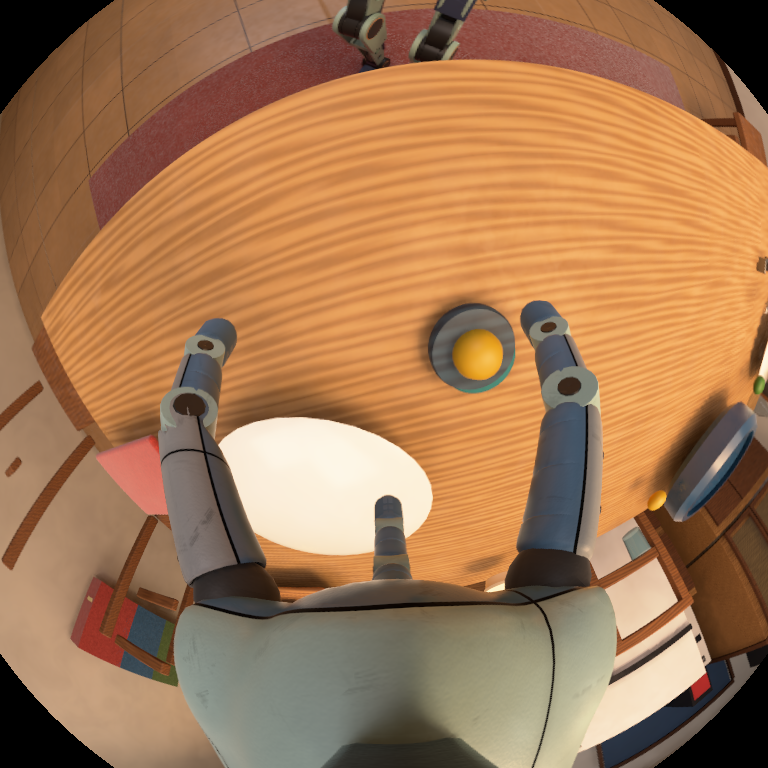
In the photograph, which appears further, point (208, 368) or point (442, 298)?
point (442, 298)

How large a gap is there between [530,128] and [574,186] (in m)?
0.080

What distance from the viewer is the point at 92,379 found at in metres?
0.299

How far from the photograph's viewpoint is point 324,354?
0.992ft

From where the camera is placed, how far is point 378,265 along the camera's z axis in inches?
10.11

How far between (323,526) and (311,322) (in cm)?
27.5

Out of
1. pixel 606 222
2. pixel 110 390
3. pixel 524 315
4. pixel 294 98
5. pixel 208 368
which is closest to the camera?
pixel 208 368

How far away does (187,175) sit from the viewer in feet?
0.615

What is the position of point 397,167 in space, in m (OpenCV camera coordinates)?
(0.012, -0.200, 0.208)

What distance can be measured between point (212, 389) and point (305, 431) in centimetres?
20.6

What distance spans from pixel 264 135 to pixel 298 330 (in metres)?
0.213

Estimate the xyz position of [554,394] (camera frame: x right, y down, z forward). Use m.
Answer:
(0.047, 0.003, 0.069)

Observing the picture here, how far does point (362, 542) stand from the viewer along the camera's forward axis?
389 mm

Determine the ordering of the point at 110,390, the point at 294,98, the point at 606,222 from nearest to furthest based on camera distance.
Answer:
the point at 294,98, the point at 606,222, the point at 110,390

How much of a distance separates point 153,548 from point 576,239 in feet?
10.126

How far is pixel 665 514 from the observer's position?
4.353 feet

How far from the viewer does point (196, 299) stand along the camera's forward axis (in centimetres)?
26.0

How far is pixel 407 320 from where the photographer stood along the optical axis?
287mm

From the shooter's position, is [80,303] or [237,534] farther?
[80,303]

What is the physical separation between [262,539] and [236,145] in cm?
67.1

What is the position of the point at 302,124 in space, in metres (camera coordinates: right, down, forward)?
(-0.077, -0.244, 0.178)

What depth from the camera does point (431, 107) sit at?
0.568 feet

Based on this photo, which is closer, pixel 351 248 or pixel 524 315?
pixel 524 315
